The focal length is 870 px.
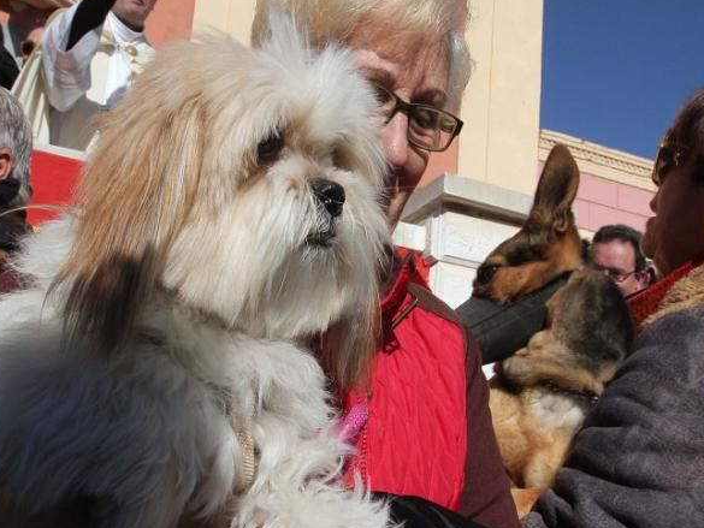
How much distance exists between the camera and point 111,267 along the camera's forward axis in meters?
1.48

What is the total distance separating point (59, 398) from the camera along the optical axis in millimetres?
1434

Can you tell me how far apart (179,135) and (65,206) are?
0.32 m

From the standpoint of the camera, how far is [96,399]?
4.70 ft

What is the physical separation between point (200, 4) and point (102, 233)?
1145 cm

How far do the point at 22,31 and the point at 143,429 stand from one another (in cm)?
951

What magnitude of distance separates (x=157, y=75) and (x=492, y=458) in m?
1.05

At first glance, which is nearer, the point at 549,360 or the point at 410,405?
the point at 410,405

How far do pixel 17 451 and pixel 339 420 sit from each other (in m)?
0.62

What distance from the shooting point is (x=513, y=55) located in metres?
14.7

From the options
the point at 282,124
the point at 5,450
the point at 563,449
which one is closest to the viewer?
the point at 5,450

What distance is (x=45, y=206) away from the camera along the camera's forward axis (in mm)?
1818

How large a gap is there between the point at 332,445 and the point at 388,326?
377mm

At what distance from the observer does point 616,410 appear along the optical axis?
6.71ft

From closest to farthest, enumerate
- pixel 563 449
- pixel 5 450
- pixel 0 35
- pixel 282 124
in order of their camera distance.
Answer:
1. pixel 5 450
2. pixel 282 124
3. pixel 563 449
4. pixel 0 35

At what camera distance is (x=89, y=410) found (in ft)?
4.63

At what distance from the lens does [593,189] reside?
1814 cm

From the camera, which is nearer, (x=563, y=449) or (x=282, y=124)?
(x=282, y=124)

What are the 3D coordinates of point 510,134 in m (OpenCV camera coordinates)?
(2.55, -2.09, 14.35)

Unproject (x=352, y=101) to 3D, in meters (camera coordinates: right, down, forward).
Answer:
(0.00, -0.33, 1.78)

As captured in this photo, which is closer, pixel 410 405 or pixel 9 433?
pixel 9 433

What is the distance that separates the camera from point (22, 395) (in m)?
1.43

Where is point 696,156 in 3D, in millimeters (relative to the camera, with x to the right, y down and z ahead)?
(928, -287, 2421)
